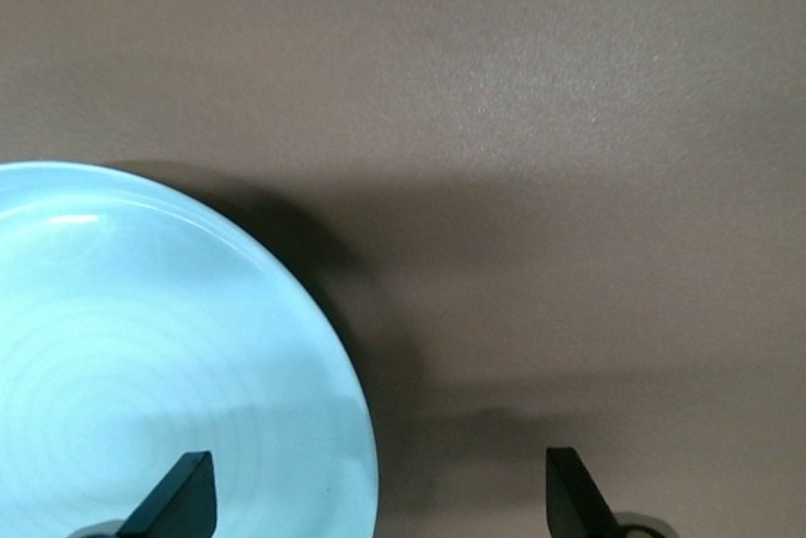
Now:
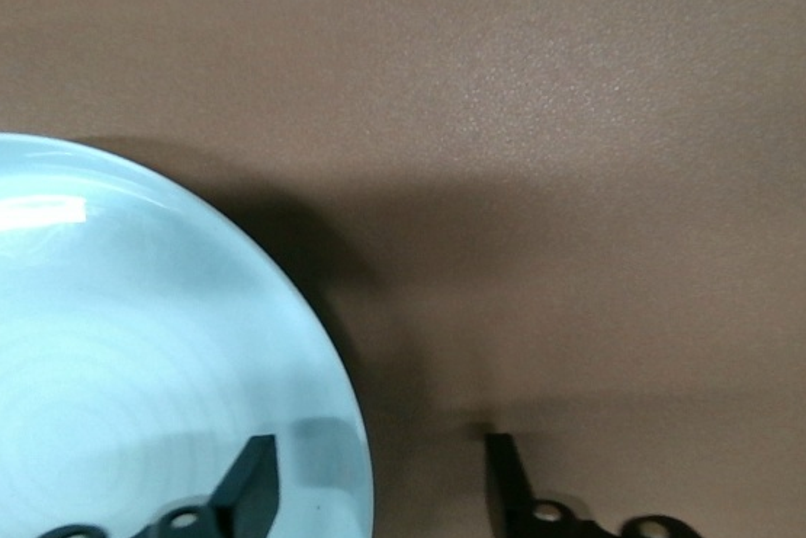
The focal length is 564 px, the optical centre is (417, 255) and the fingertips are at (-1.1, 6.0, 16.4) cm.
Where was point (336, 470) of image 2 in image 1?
[339, 443]
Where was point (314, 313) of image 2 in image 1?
[316, 305]
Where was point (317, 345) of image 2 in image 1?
[320, 333]
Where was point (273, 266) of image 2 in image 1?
[278, 265]
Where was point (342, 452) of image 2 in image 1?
[346, 429]
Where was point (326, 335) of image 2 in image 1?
[327, 323]
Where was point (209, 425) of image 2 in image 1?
[227, 404]
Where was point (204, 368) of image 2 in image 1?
[220, 355]
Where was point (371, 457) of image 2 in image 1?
[374, 432]
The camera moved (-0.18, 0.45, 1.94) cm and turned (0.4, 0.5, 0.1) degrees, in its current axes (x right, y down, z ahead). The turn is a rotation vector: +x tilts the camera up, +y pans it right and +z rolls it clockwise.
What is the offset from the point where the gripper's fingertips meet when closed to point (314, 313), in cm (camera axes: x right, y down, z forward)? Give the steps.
Same point in image 1: (316, 305)
Lens distortion: small
Corrected for the turn = (316, 305) rotated by (-0.4, -0.5, -0.1) degrees = (311, 309)
Disparity in y = 309 - 313 = -4 px, too small to triangulate
Estimated depth ~ 14.9 cm
Right of the camera = (x - centre x) * depth / focal length = (314 - 417) * 14.9 / 564 = -2.7 cm
Down from the camera = (y - centre y) * depth / focal length = (313 - 255) * 14.9 / 564 = 1.5 cm
Offset = (right, down, depth) - fingertips = (-2.7, 1.5, 14.9) - (-1.1, 6.0, 16.4) = (-1.6, -4.5, -1.5) cm
Between the fingers? no
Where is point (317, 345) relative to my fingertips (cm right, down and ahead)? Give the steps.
Same point in image 1: (320, 333)
Lens distortion: small
Corrected for the turn = (320, 333) rotated by (-0.4, -0.5, -0.1) degrees = (315, 337)
Disparity in y = 337 - 345 = -8 px, too small to triangulate
Estimated depth ~ 15.1 cm
Right of the camera = (x - centre x) * depth / focal length = (317 - 417) * 15.1 / 564 = -2.7 cm
Down from the camera = (y - centre y) * depth / focal length = (345 - 255) * 15.1 / 564 = 2.4 cm
Offset = (right, down, depth) - fingertips = (-2.7, 2.4, 15.1) - (-1.1, 6.0, 16.4) = (-1.6, -3.6, -1.3) cm
Between the fingers? no
